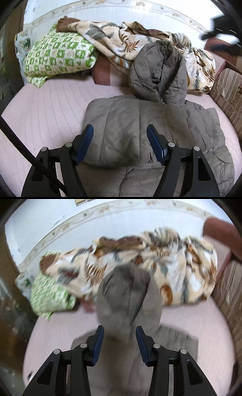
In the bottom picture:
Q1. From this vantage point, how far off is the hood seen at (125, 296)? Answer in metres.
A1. Close to 0.378 m.

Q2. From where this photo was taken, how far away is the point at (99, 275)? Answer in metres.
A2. 0.444 m.

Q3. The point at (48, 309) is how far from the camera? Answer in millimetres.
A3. The depth is 492 mm.

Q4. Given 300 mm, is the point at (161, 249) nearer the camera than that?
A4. No

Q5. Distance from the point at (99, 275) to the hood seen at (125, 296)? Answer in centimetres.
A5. About 17.7 cm apart.

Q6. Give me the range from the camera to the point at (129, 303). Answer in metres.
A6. 0.387 m.

